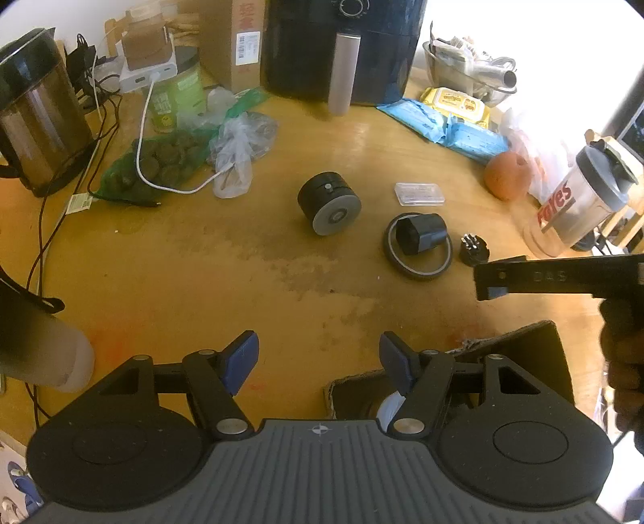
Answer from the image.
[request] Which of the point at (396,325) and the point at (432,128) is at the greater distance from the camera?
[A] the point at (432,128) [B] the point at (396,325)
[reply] [A] the point at (432,128)
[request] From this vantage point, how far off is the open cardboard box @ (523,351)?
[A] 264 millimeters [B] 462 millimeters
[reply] [A] 264 millimeters
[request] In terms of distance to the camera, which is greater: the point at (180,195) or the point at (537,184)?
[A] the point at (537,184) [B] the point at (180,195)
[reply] [A] the point at (537,184)
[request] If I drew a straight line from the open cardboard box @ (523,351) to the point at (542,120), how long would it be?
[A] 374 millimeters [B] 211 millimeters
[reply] [A] 374 millimeters
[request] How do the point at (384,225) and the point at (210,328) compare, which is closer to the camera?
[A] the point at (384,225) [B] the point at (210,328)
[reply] [B] the point at (210,328)
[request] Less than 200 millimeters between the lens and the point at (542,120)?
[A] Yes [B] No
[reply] [B] No
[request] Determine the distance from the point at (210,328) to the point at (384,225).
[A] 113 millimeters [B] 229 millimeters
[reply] [B] 229 millimeters
